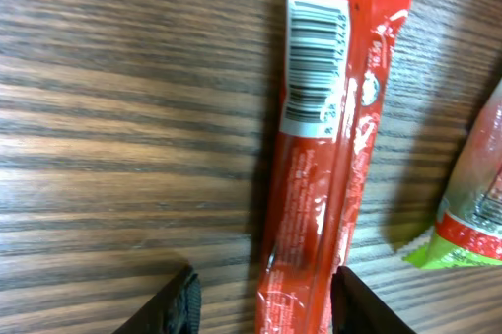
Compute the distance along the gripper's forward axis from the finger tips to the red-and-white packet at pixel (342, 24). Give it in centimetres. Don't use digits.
One centimetre
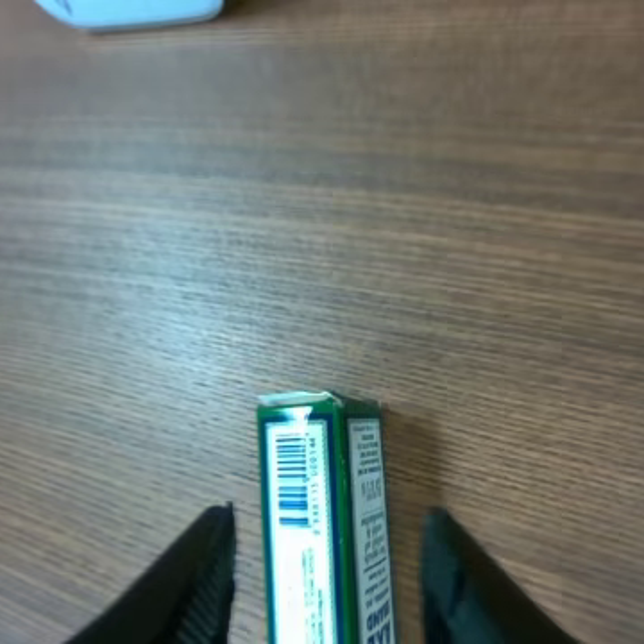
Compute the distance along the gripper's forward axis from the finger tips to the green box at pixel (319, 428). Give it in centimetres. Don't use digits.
Five centimetres
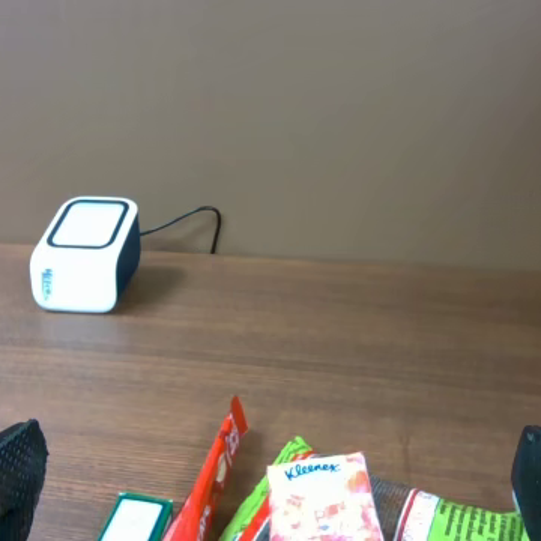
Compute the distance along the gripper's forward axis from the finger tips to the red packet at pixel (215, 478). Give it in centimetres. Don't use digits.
Fourteen centimetres
